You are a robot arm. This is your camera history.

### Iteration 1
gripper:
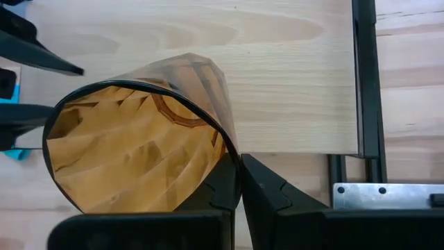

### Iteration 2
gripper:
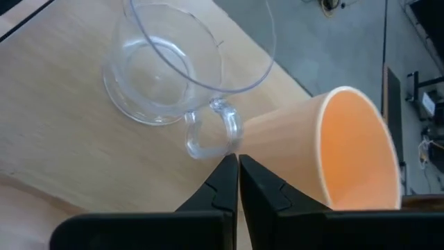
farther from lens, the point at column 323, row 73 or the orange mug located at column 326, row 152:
the point at column 323, row 73
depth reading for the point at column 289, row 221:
0.05 m
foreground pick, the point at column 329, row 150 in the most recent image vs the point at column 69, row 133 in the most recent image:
the point at column 69, row 133 in the most recent image
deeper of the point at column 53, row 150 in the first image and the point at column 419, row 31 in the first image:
the point at column 419, row 31 in the first image
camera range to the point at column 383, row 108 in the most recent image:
2.69 m
